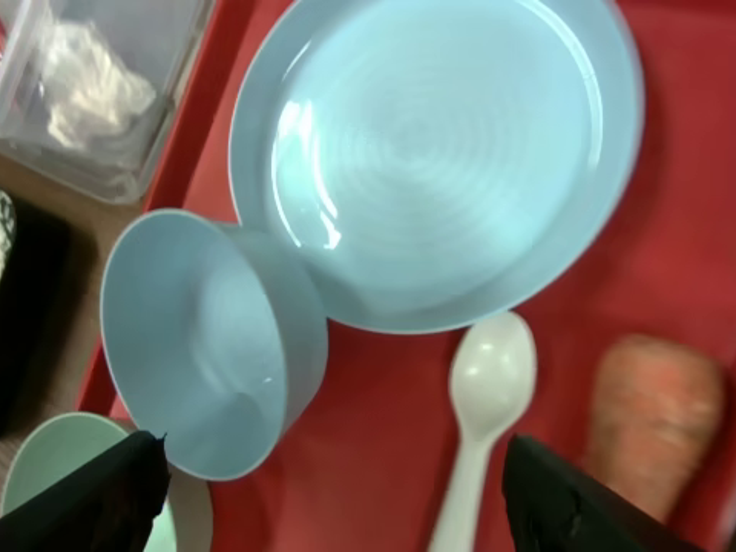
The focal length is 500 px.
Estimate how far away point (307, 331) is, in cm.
20.2
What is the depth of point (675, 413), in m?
0.161
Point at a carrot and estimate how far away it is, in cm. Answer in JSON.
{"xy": [658, 400], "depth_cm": 16.3}
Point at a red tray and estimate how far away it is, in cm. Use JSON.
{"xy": [698, 273], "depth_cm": 19.4}
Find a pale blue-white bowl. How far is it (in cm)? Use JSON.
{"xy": [436, 132], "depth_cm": 23.8}
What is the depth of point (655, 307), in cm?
19.8
